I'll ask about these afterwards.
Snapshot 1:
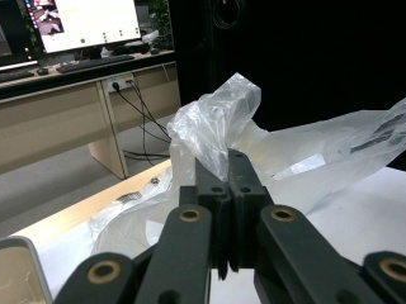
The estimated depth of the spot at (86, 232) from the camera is 0.4 meters.
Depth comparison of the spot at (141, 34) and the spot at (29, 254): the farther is the spot at (141, 34).
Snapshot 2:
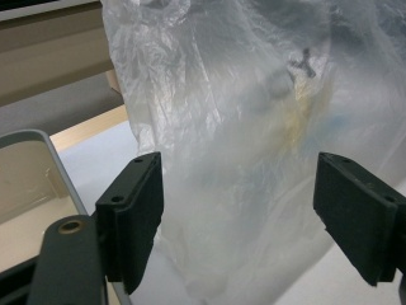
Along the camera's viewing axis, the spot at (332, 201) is 0.1 meters out.
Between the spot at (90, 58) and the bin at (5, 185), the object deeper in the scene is the spot at (90, 58).
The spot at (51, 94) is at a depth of 2.3 meters.
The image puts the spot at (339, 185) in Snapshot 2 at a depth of 0.1 meters.
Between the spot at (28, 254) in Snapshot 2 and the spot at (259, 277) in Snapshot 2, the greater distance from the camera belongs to the spot at (28, 254) in Snapshot 2.
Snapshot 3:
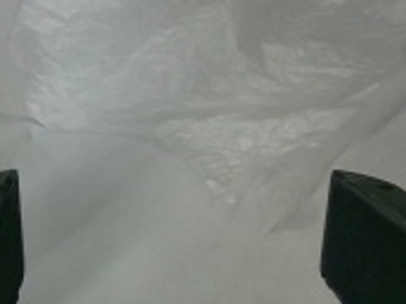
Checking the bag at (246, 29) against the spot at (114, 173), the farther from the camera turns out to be the bag at (246, 29).
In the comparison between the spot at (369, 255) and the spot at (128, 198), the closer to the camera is the spot at (369, 255).
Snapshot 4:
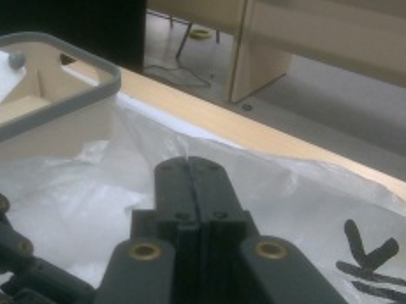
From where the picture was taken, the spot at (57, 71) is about 0.5 meters away.
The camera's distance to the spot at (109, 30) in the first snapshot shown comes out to 1.7 meters.
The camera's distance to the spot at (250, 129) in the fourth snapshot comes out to 0.5 meters.
